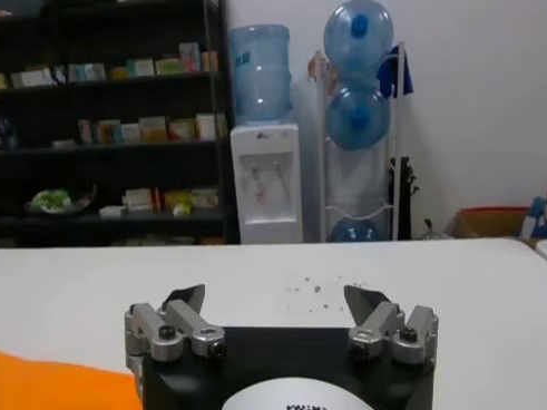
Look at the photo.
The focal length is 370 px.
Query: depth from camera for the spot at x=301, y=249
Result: 25.5 inches
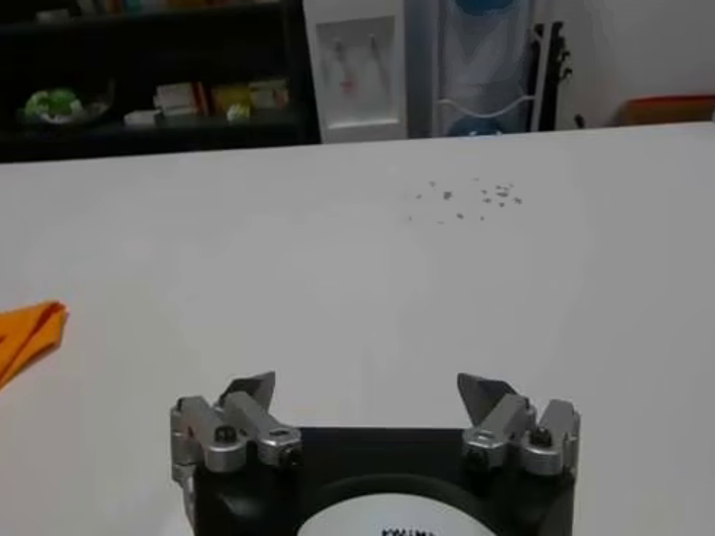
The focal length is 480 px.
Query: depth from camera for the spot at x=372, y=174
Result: 21.9 inches
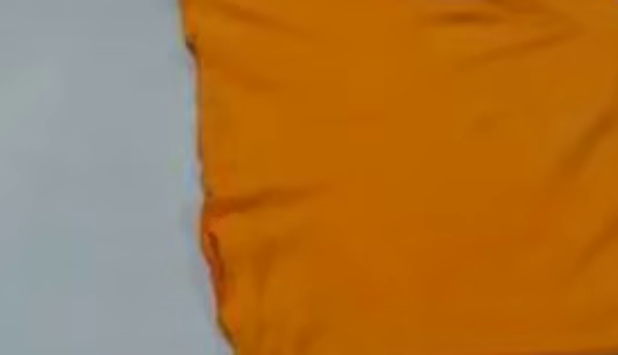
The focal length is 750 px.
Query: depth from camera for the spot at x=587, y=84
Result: 23.9 inches
